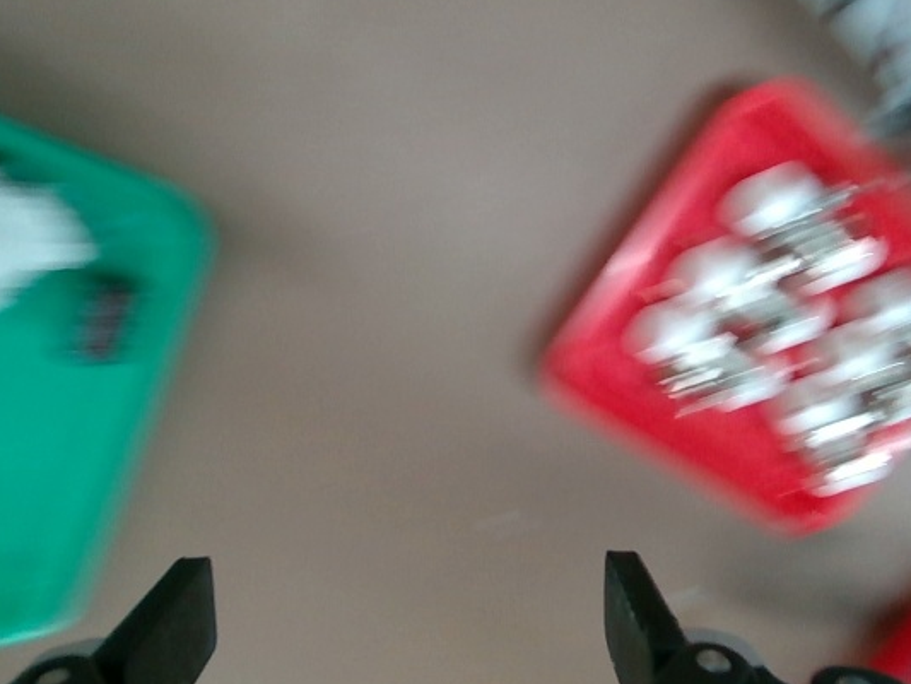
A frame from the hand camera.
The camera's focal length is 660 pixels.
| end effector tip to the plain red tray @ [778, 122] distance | 0.418 meters |
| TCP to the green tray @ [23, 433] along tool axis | 0.259 meters |
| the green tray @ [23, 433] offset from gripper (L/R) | 0.270 meters left |
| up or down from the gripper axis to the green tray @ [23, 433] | down |
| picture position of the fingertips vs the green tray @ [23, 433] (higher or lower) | lower |
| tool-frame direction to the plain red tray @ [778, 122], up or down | up |
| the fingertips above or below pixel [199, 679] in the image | above |
